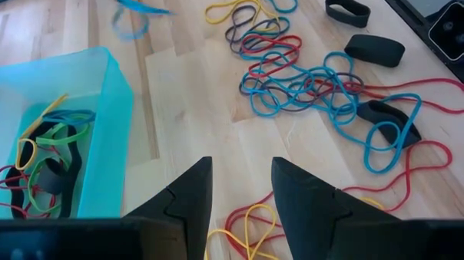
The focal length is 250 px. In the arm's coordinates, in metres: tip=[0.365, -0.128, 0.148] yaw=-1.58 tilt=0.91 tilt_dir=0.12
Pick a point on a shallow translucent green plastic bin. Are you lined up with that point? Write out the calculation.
Shallow translucent green plastic bin: pixel (17, 88)
Spot straight below the gripper: (256, 224)
Gap right in the image ≈ -0.294 m
Gap up in the image ≈ 0.164 m
Image right, in the arm's axes = (cos(yaw), sin(yaw)) = (cos(-1.58), sin(-1.58)) = (-0.009, -1.000)
Image up, in the arm's axes = (-sin(yaw), cos(yaw)) = (1.000, -0.009)
Move = gap right × image right + gap up × image up = -0.294 × (-0.009, -1.000) + 0.164 × (1.000, -0.009) = (0.167, 0.293) m
Goal = tip + move = (0.365, -0.128) + (0.167, 0.293) = (0.532, 0.165) m
Distance to move = √(0.167² + 0.293²) = 0.337 m
Lined up (within 0.02 m)? 0.337 ≥ 0.02, so no
